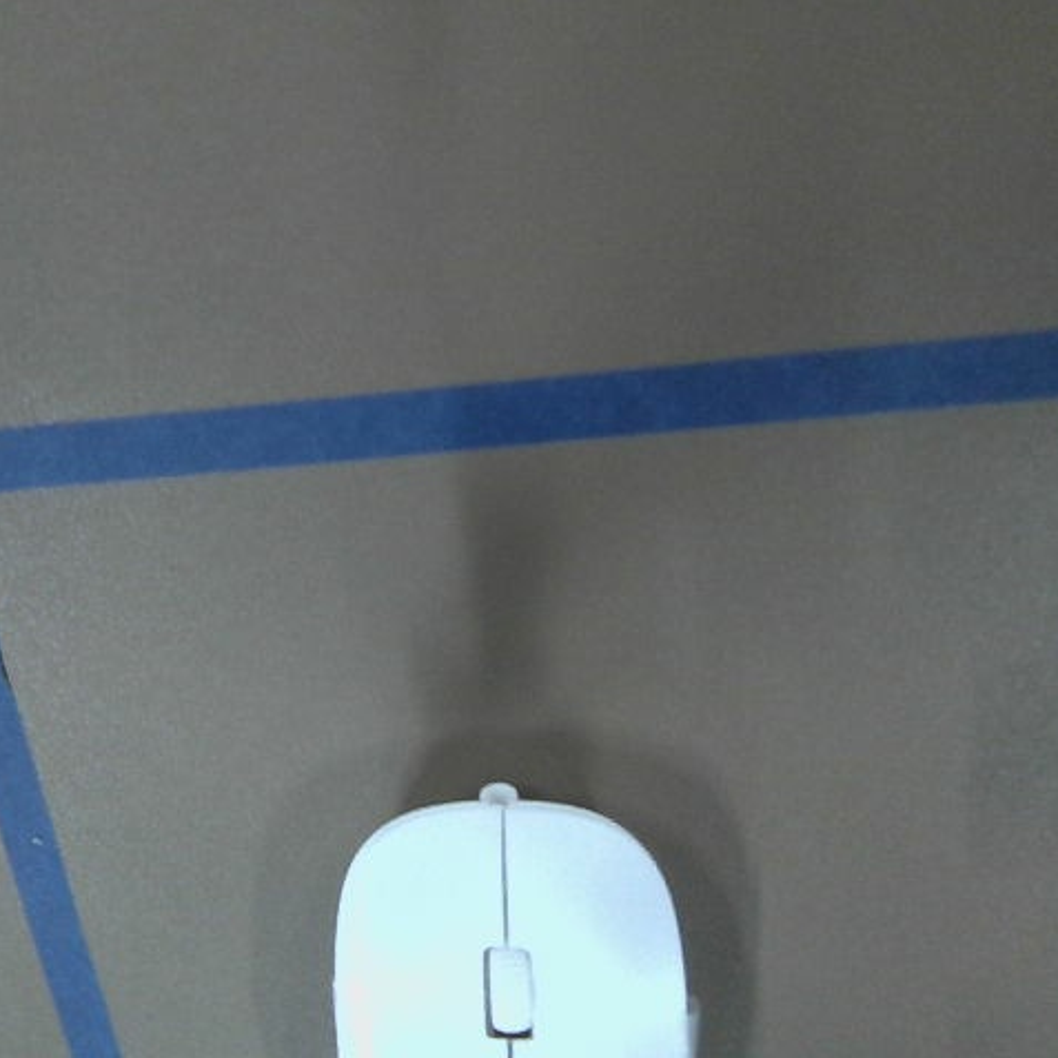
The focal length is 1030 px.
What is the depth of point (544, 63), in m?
0.14
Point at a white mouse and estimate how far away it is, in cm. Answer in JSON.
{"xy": [504, 926], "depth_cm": 15.7}
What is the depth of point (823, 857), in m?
0.18
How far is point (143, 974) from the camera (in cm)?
19.9
